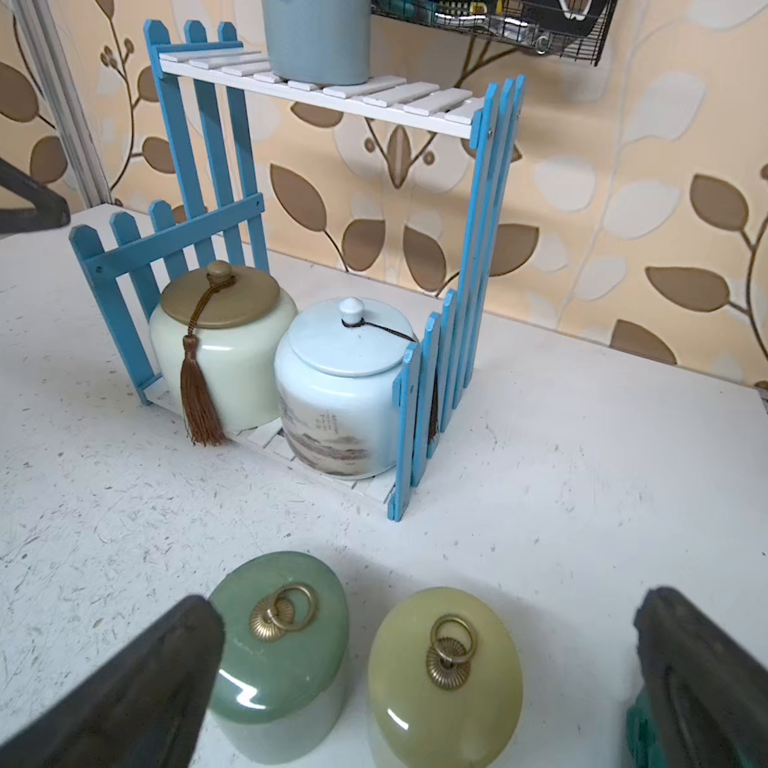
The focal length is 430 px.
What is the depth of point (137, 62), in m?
0.658
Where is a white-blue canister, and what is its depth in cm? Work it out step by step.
Location: (340, 393)
Edges: (326, 473), (354, 297)
Size in the image = sqrt((354 - 326)^2 + (473 - 297)^2) = 178 px
Physical size ≈ 13.4 cm
Depth = focal length * physical size / size in the image = 430 * 13.4 / 178 = 32.4 cm
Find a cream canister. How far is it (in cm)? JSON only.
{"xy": [223, 353], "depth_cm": 35.5}
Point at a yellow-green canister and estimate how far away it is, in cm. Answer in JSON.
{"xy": [445, 671], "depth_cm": 21.0}
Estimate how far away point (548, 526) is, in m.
0.389
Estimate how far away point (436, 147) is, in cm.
57.5
